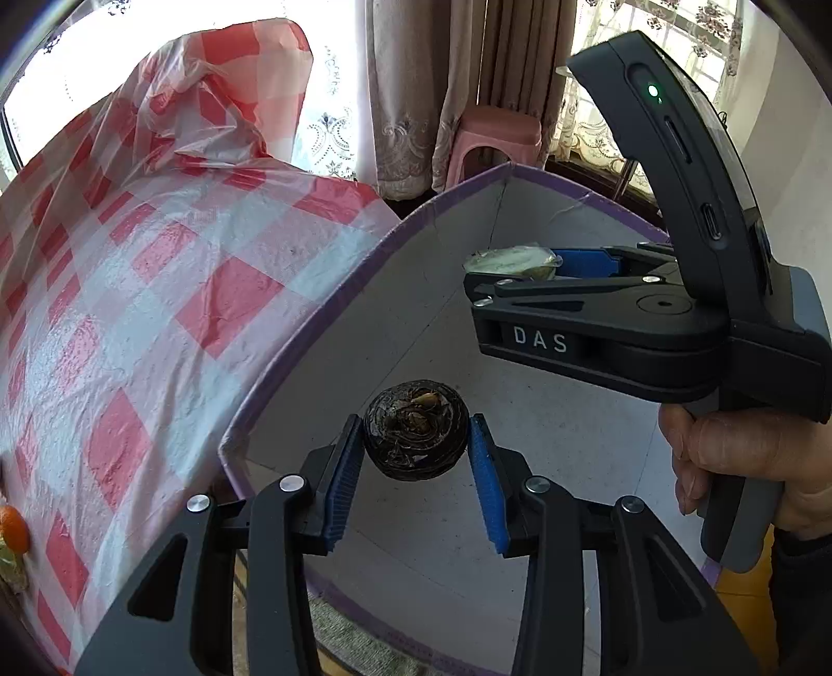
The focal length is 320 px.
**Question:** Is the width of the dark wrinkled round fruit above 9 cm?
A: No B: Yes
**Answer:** A

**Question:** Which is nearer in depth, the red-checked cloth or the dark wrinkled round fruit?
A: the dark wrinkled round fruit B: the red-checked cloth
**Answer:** A

